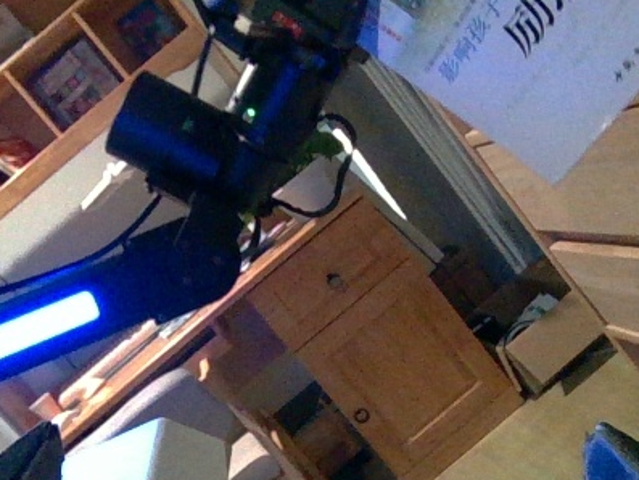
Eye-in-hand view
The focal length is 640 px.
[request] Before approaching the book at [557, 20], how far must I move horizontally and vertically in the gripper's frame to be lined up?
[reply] right by 0.131 metres, then up by 0.034 metres
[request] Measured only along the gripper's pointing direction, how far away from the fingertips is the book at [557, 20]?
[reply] 0.257 metres
